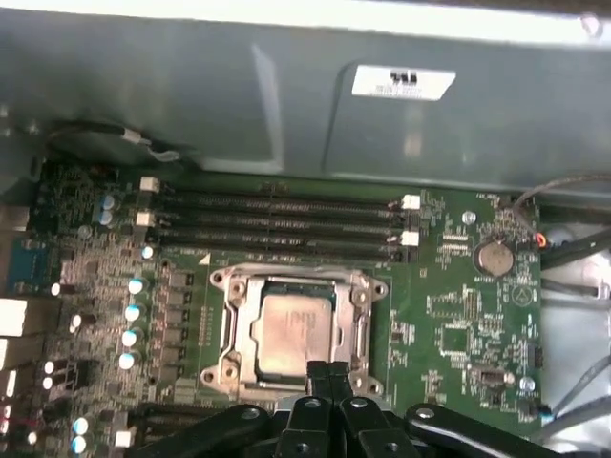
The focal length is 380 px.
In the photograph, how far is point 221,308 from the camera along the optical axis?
0.218 meters

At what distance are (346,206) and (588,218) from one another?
0.160 m

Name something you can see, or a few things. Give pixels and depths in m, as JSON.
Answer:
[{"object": "cover", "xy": [294, 329], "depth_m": 0.209}]

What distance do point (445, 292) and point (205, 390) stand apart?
0.148 meters

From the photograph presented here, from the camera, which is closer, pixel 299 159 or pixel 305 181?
pixel 299 159

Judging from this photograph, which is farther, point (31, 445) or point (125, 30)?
point (31, 445)

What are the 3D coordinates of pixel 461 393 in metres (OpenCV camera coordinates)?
(0.090, 0.091, 0.214)

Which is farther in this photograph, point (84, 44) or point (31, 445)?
point (31, 445)

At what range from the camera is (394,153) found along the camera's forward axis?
0.599ft

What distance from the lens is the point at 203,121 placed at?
0.168 m

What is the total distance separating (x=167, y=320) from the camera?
0.689 feet

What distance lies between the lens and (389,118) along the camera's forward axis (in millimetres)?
146

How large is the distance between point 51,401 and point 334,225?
0.601ft

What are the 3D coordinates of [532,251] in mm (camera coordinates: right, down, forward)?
(137, 11, 225)

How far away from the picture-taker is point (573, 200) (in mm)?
233

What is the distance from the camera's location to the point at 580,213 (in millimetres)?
242

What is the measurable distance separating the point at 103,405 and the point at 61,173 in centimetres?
13.8

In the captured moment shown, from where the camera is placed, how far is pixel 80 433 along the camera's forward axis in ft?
0.657
